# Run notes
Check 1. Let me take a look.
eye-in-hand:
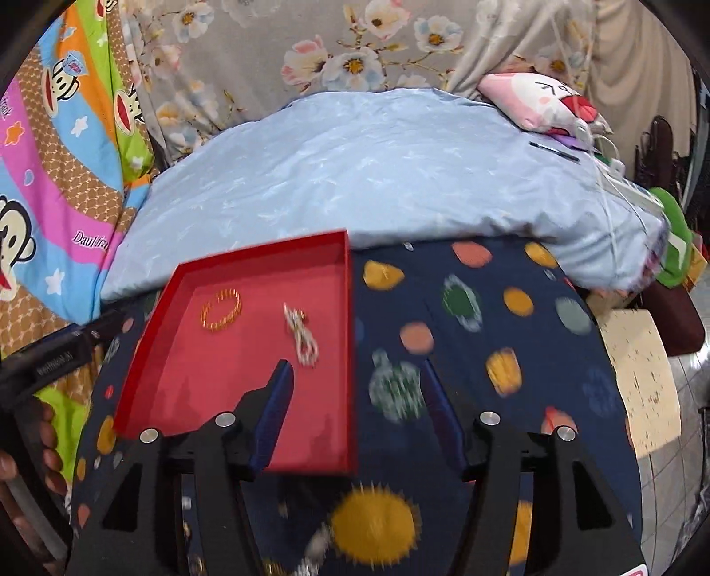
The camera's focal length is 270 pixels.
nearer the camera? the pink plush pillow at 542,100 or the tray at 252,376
the tray
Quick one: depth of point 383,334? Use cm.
25.9 cm
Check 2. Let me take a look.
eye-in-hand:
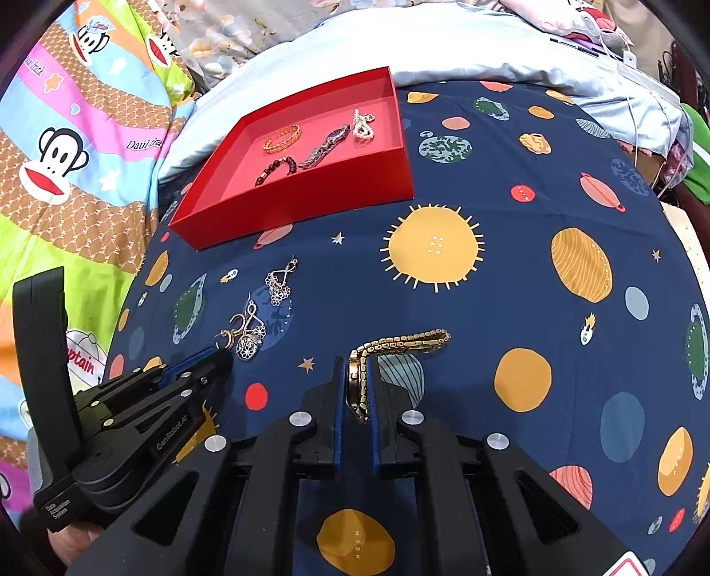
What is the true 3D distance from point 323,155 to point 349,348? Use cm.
21.6 cm
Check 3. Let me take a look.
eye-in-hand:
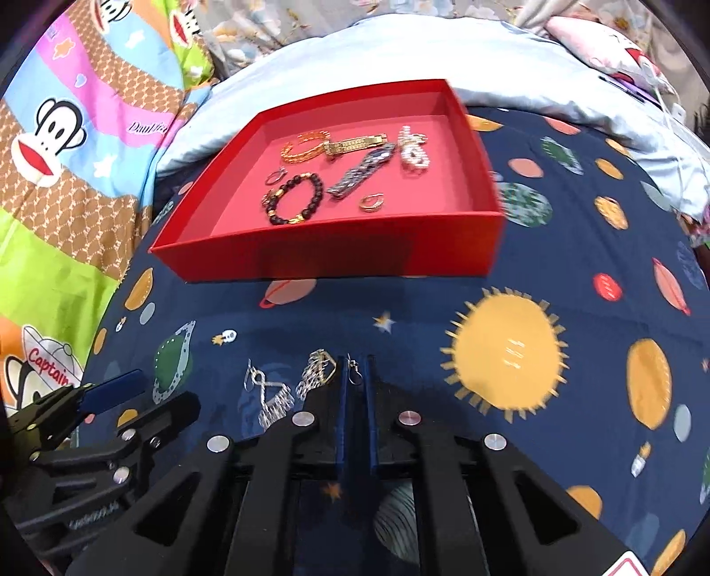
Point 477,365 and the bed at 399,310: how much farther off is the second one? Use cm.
2.4 cm
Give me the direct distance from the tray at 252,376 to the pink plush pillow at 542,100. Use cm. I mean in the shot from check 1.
94.0 cm
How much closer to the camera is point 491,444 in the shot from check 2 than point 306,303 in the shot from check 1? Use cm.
23.9 cm
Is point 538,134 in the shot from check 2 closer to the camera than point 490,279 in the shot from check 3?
no
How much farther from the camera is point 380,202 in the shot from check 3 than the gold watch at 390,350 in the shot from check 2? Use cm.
6.1 cm
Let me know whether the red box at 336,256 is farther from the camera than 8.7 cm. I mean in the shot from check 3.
yes
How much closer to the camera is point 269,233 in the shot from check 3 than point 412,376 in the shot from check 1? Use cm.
8.6 cm
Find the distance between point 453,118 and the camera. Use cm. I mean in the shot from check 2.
24.4 cm
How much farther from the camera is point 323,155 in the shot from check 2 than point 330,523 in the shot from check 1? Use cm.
11.8 cm
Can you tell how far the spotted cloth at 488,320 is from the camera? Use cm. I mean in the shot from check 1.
25.1 cm
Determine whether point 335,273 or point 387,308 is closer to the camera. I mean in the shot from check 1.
point 387,308
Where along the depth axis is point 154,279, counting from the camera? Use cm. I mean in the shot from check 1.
34.2 cm
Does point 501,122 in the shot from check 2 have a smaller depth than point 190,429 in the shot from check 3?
no
